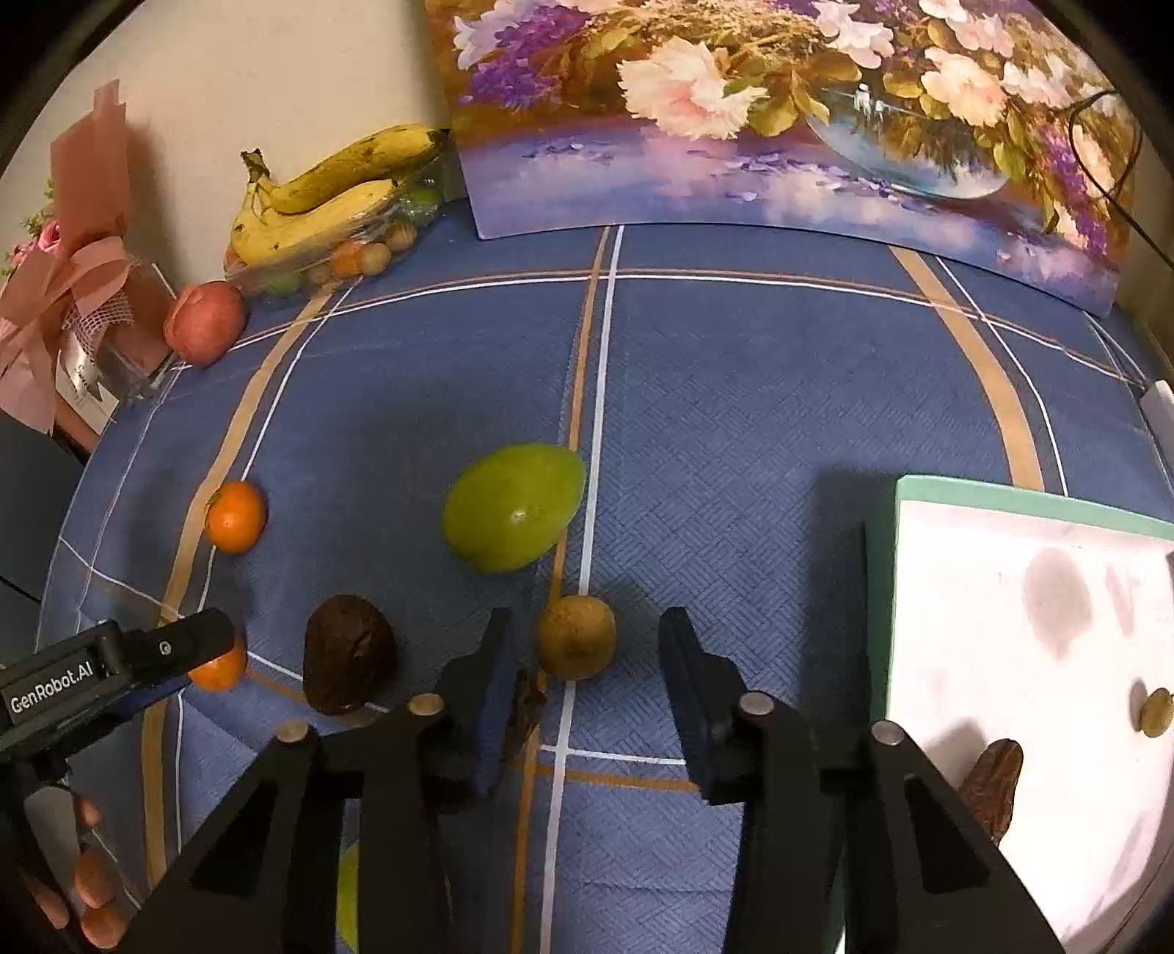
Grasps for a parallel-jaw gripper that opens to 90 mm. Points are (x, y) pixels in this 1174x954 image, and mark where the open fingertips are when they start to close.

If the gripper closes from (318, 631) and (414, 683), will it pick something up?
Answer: Yes

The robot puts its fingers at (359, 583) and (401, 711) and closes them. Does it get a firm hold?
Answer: Yes

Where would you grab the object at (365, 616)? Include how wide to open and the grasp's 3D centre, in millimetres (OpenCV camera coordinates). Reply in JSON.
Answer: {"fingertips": [[294, 658], [441, 674]], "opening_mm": 68, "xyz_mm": [-80, 58, 139]}

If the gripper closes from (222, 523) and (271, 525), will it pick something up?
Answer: Yes

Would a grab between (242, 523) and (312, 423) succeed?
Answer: No

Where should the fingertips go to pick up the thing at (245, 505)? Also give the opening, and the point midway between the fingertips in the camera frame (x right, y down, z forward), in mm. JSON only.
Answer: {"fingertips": [[211, 568], [274, 468]], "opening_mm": 64, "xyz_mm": [-176, 7, 180]}

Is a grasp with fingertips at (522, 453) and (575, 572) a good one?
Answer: Yes

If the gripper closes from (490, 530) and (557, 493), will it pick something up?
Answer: No

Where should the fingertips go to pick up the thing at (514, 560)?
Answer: [[436, 568], [612, 456]]

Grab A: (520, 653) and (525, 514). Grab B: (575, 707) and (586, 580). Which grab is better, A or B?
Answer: B

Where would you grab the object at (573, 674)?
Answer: [[503, 636], [662, 639]]

